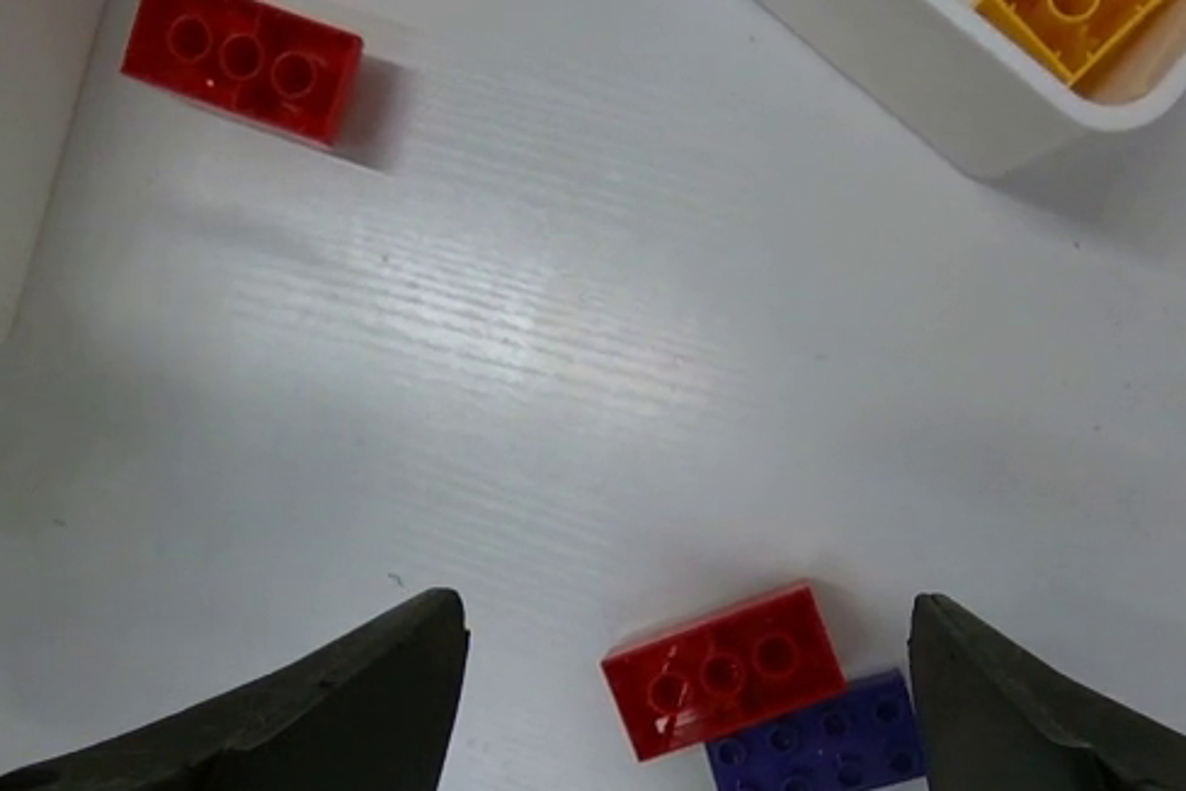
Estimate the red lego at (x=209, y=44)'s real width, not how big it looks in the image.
~0.032 m
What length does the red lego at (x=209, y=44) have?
~0.065 m
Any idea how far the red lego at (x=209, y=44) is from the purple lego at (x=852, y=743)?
~0.272 m
